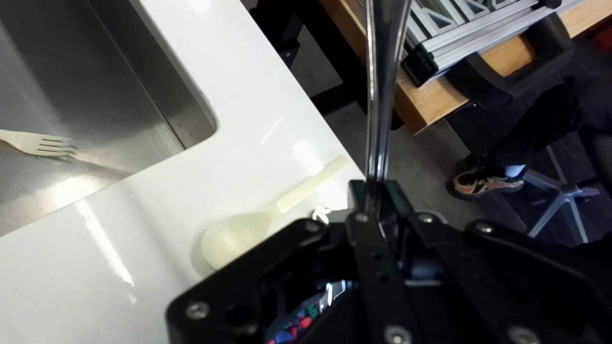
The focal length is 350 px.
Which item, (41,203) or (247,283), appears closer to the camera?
(247,283)

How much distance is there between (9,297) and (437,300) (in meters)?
0.237

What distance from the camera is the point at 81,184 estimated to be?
1.270 feet

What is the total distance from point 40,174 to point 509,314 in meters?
0.449

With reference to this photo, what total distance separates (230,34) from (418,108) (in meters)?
0.226

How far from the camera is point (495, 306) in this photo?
7.7 centimetres

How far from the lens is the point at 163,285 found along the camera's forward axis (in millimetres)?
232

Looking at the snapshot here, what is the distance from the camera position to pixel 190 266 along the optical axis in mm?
241

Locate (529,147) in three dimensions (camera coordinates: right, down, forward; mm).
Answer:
(777, -90, 1238)

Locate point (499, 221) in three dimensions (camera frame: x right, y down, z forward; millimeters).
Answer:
(853, 217, 1565)

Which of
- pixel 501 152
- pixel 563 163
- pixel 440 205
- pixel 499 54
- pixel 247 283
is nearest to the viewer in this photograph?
pixel 247 283

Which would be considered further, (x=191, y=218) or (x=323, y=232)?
(x=191, y=218)

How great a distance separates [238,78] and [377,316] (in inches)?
10.61

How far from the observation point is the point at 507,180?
145.2 cm

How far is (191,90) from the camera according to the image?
0.303m

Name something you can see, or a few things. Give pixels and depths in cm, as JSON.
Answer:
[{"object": "counter", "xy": [119, 305], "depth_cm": 22.0}, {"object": "pale plastic fork", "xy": [40, 145], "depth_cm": 38.4}, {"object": "cream plastic spoon", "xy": [236, 237], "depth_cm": 24.7}, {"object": "silver spoon", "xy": [384, 72], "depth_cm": 14.1}]

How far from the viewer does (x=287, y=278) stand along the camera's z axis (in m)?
0.105

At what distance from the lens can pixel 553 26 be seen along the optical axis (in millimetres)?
513
